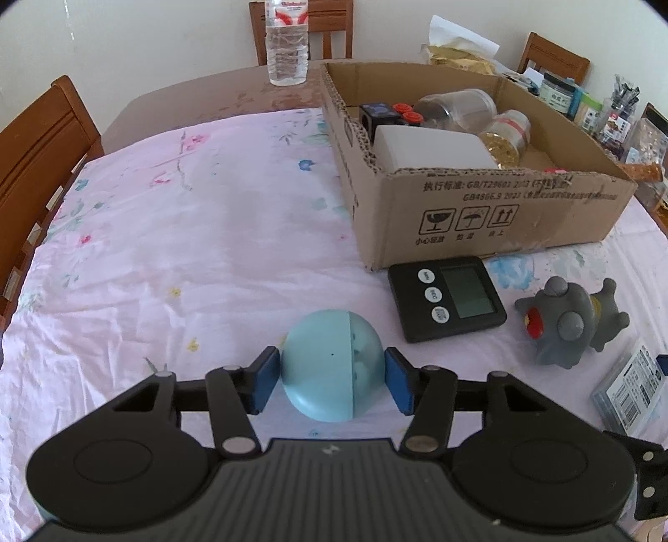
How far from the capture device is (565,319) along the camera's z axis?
136 millimetres

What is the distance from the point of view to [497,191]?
0.496 feet

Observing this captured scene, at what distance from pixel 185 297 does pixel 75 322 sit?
97 mm

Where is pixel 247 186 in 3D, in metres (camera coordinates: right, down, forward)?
(-0.071, -0.080, 0.250)

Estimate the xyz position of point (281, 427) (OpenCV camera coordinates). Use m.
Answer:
(-0.024, 0.073, 0.141)

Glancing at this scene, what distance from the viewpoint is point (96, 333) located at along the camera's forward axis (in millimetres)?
163

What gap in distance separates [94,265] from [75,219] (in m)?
0.095

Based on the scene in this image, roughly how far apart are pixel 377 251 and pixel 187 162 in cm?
22.5

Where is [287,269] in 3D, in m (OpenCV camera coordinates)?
(-0.027, -0.007, 0.198)

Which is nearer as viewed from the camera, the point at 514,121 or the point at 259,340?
the point at 259,340

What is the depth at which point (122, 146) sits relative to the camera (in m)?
0.333

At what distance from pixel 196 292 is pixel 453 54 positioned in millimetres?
573

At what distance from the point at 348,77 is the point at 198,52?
1.021 meters

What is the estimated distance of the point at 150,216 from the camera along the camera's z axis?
0.231 m

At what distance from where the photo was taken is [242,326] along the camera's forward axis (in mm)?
173

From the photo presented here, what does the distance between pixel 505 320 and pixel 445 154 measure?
116 millimetres

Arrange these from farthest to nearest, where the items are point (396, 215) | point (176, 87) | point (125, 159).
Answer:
point (176, 87) → point (125, 159) → point (396, 215)

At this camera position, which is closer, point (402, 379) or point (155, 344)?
point (402, 379)

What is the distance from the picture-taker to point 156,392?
82mm

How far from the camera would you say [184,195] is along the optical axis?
0.801ft

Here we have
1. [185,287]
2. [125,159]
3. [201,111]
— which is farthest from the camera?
[201,111]

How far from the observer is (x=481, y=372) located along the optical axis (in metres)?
0.157

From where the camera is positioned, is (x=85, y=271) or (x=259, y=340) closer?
(x=259, y=340)
